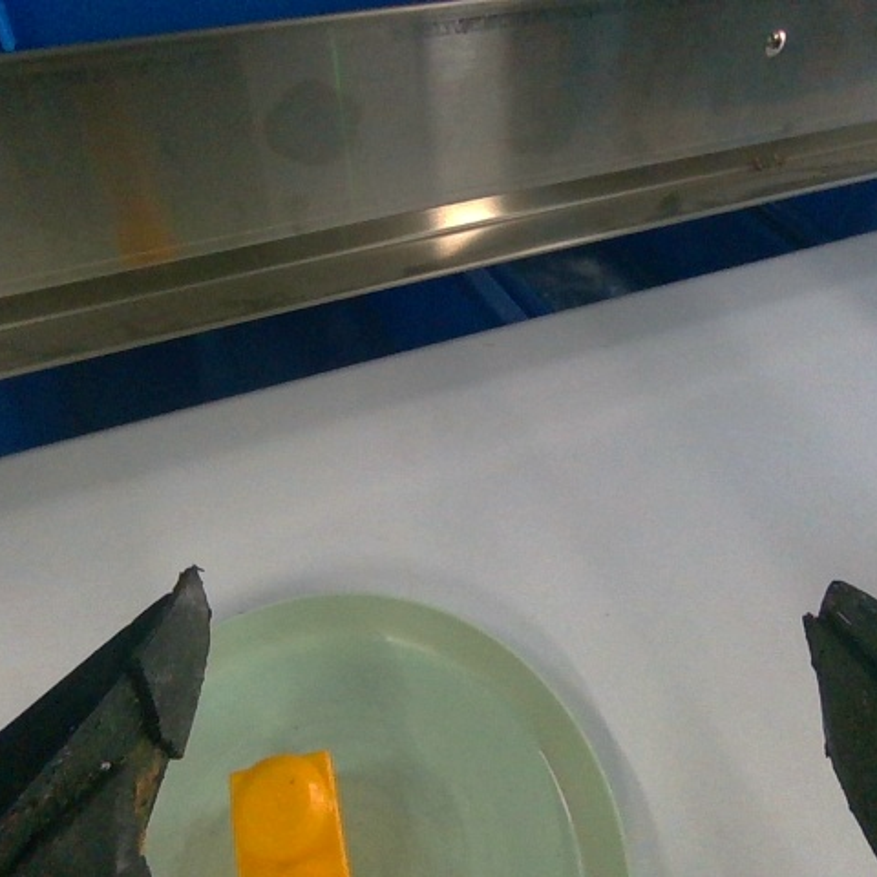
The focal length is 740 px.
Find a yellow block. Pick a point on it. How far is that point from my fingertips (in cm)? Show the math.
Where the fingertips would meet: pixel (505, 620), depth ~ 10.0 cm
Yellow block: pixel (287, 813), depth ~ 19.1 cm
Forward = object depth - fingertip depth = 19.1 - 10.0 = 9.1 cm
Right of the fingertips ~ -4.9 cm
Down from the fingertips ~ 7.2 cm
Total distance = sqrt(forward**2 + right**2 + down**2) = sqrt(9.1**2 + (-4.9)**2 + 7.2**2) = 12.6 cm
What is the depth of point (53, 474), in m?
0.324
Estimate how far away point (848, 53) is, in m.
0.304
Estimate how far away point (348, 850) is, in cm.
24.0
